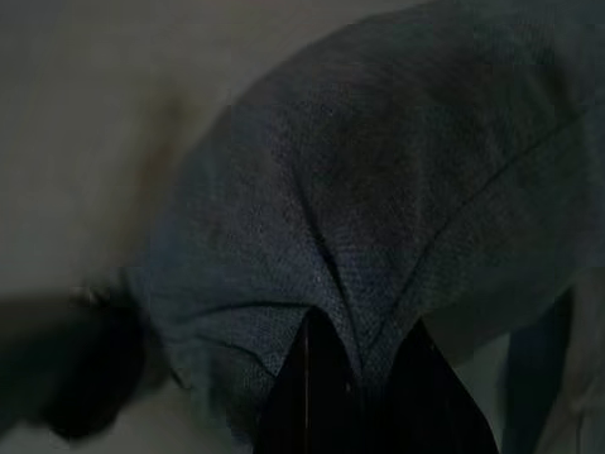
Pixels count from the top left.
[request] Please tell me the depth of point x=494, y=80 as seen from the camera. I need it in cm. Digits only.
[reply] 11.7
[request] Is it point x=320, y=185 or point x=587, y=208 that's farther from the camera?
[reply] point x=587, y=208
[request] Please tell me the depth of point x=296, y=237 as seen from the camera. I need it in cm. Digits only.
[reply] 8.8
